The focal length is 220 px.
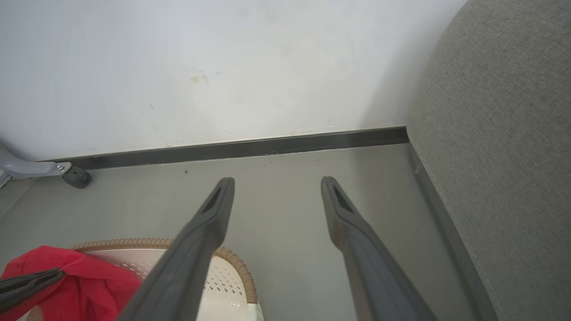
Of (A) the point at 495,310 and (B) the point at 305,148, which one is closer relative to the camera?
(A) the point at 495,310

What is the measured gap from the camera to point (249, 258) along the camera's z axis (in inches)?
15.05

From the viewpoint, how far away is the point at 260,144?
503 millimetres

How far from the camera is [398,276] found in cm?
6.1

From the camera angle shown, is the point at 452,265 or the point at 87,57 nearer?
the point at 452,265

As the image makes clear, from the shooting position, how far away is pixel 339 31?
0.33 m

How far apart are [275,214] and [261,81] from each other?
0.25 meters

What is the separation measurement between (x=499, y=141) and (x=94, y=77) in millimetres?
613

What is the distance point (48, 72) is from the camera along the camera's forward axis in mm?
392

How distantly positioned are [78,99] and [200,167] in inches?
11.06

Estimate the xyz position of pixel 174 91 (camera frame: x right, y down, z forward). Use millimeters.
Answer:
(-217, -165, 418)

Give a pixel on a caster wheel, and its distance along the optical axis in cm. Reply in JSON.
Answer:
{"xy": [76, 177], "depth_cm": 53.8}

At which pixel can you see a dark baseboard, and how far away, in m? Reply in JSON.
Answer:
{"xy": [267, 146], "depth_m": 0.505}

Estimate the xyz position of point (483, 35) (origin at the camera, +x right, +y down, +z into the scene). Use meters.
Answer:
(0.187, -0.134, 0.197)

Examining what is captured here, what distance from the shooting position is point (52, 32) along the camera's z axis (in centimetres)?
33.7

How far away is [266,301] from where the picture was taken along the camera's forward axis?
13.31 inches

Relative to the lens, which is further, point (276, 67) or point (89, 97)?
point (89, 97)

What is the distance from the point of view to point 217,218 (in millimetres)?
88

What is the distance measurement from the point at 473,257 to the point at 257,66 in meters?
0.40
